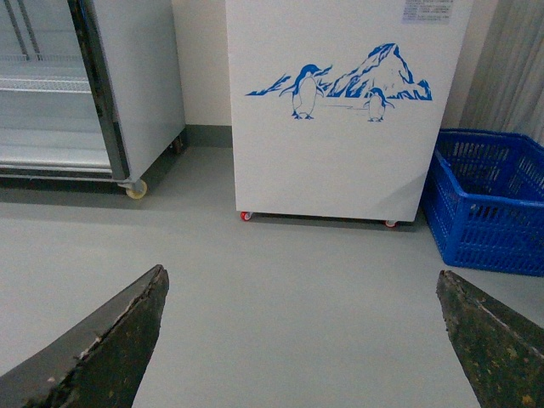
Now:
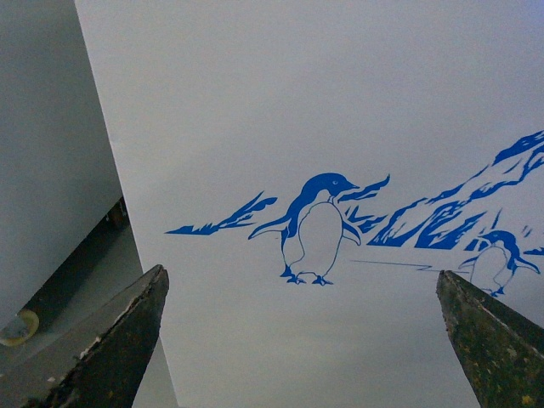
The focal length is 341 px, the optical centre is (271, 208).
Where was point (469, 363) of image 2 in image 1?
on the gripper
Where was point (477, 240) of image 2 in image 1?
moved
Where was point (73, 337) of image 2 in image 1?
on the gripper
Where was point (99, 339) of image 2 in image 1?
on the gripper
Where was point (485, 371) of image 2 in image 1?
on the gripper
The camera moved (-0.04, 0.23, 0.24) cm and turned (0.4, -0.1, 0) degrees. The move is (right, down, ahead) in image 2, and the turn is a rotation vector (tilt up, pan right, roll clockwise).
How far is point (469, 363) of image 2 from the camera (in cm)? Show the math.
Match in image 1: it moves with the camera, so can't triangulate
Depth by eye ≈ 8.6 cm
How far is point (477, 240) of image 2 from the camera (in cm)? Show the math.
Match in image 1: it moved, so can't triangulate
Depth by eye ≈ 28.7 cm
